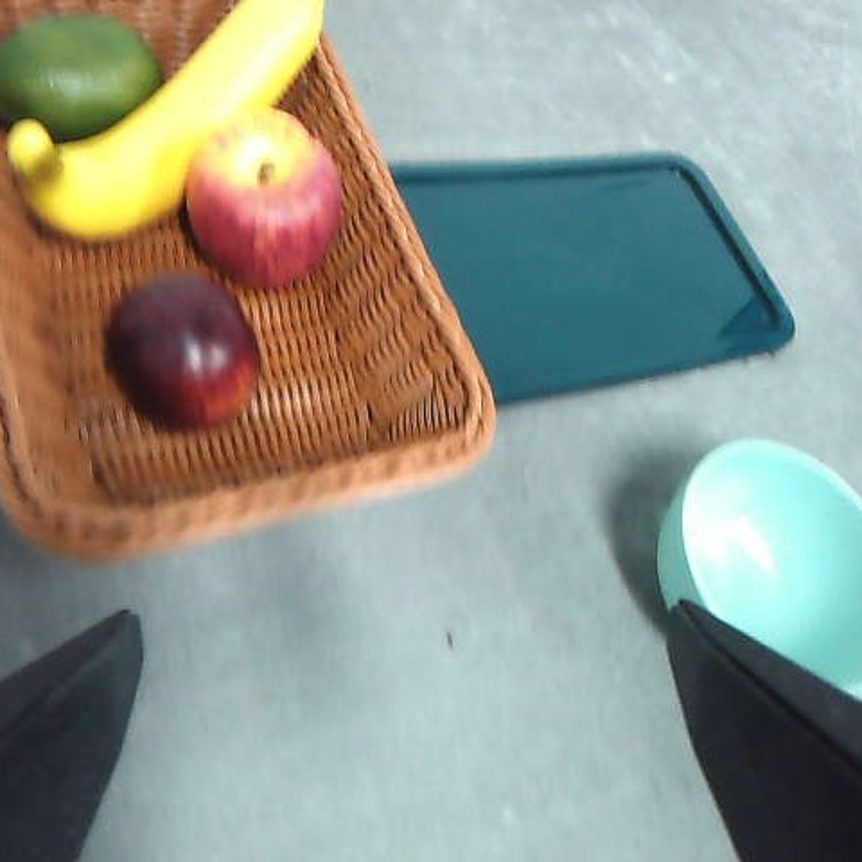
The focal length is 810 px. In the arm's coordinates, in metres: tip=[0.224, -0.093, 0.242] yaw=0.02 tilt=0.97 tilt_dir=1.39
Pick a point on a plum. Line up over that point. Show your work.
Plum: at (187, 345)
Where the gripper would land: (248, 836)
Offset right in the image: about -0.049 m
Offset up in the image: about 0.158 m
Image right, in the arm's axes = (cos(yaw), sin(yaw)) = (cos(0.02), sin(0.02)) = (1.000, 0.020)
Image up, in the arm's axes = (-sin(yaw), cos(yaw)) = (-0.020, 1.000)
Move = offset right * image right + offset up * image up = -0.049 * (1.000, 0.020) + 0.158 * (-0.020, 1.000) = (-0.052, 0.157) m
Target = tip + move = (0.224, -0.093) + (-0.052, 0.157) = (0.172, 0.064) m
Distance to move = sqrt((-0.052)^2 + 0.157^2) = 0.165 m
Already lined up (within 0.02 m)? 0.165 >= 0.02, so no
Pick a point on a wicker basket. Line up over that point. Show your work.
Wicker basket: at (415, 424)
Where the gripper would land: (248, 836)
Offset right in the image: about 0.053 m
Offset up in the image: about 0.163 m
Image right, in the arm's axes = (cos(yaw), sin(yaw)) = (cos(0.02), sin(0.02)) = (1.000, 0.020)
Image up, in the arm's axes = (-sin(yaw), cos(yaw)) = (-0.020, 1.000)
Move = offset right * image right + offset up * image up = 0.053 * (1.000, 0.020) + 0.163 * (-0.020, 1.000) = (0.050, 0.164) m
Target = tip + move = (0.224, -0.093) + (0.050, 0.164) = (0.274, 0.071) m
Distance to move = sqrt(0.050^2 + 0.164^2) = 0.171 m
Already lined up (within 0.02 m)? 0.171 >= 0.02, so no
